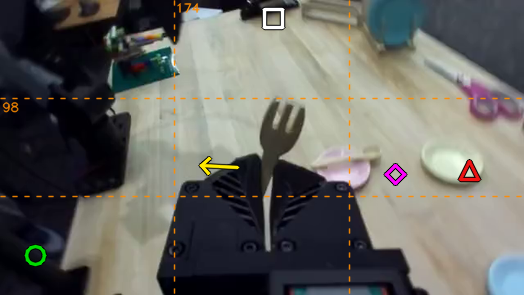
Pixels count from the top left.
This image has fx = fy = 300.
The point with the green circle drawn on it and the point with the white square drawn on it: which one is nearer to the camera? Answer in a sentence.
Between the point with the green circle drawn on it and the point with the white square drawn on it, the one closer to the camera is the point with the green circle drawn on it.
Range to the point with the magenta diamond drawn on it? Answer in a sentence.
The depth at the point with the magenta diamond drawn on it is 44.3 cm.
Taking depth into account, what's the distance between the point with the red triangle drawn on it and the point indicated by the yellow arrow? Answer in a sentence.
distance from the point with the red triangle drawn on it to the point indicated by the yellow arrow is roughly 40.5 cm
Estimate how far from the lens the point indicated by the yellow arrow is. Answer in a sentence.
The estimated depth of the point indicated by the yellow arrow from the camera is 50.2 cm.
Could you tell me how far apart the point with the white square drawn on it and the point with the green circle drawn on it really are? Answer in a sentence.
The direct distance between the point with the white square drawn on it and the point with the green circle drawn on it works out to 79.5 cm.
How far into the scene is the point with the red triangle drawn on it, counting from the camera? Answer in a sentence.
The point with the red triangle drawn on it is at a depth of 42.7 cm.
